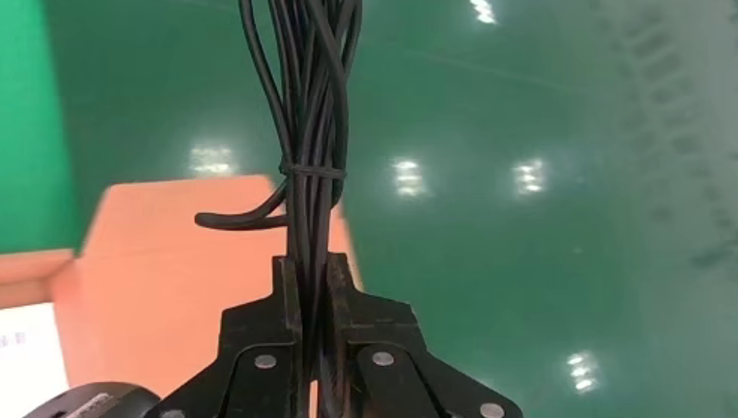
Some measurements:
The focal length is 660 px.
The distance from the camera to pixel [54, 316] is 41.9 centimeters.
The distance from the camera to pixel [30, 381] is 39.5 centimeters.
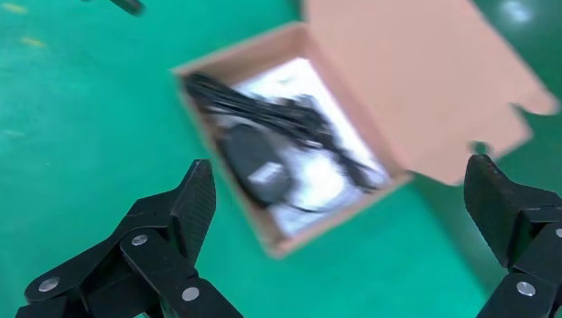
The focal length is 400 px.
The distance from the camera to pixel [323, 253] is 39.0 centimeters.
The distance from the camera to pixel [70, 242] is 38.0 centimeters.
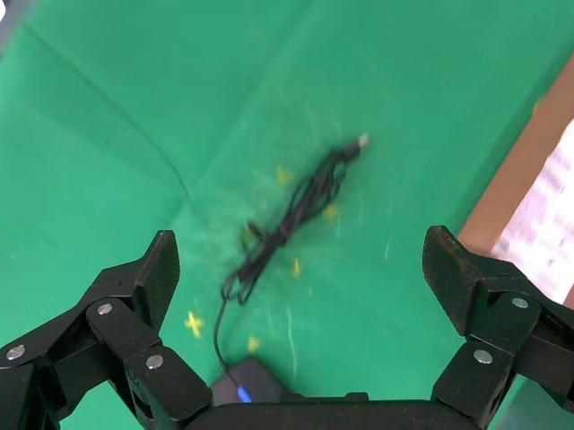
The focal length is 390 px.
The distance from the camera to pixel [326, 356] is 28.9 centimeters.
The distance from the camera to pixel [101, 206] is 22.3 centimeters.
